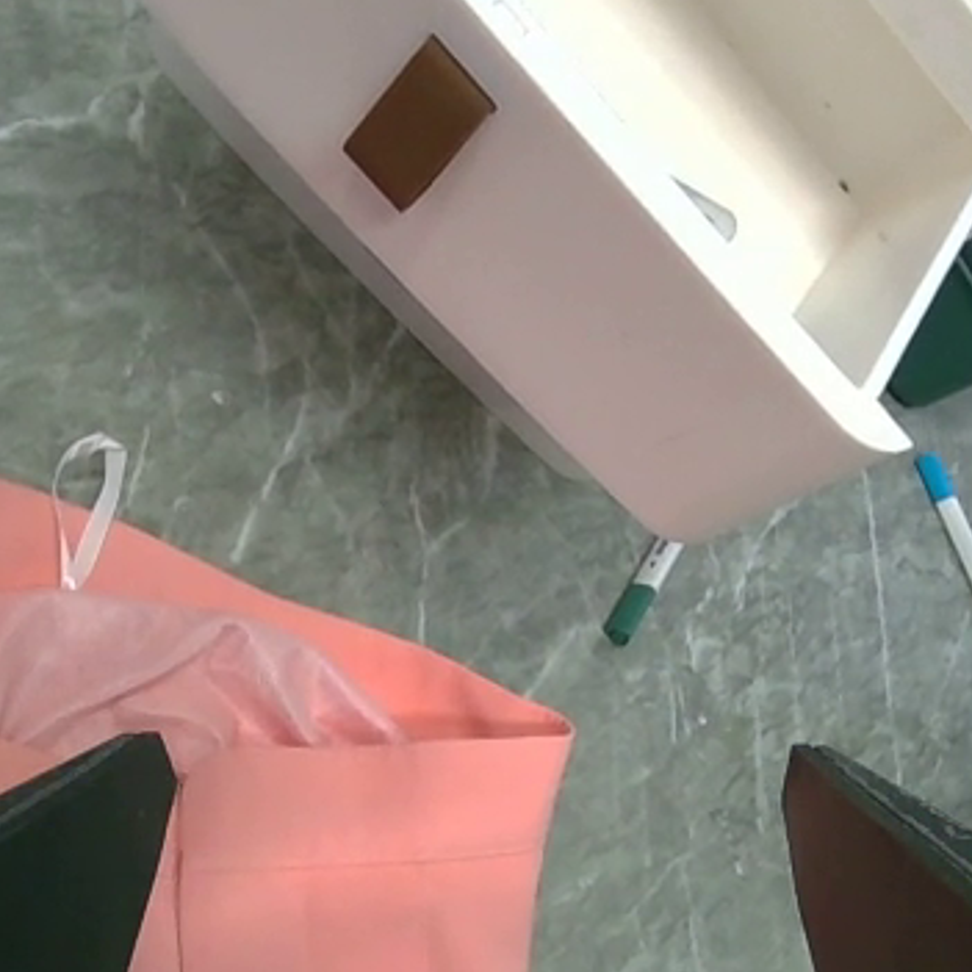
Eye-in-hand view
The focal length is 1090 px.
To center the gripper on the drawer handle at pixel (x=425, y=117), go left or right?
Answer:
left
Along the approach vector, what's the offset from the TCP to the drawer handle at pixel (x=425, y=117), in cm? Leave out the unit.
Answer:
16.2
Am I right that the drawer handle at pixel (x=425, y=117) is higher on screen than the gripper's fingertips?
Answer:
yes
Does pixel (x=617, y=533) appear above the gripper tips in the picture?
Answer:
yes
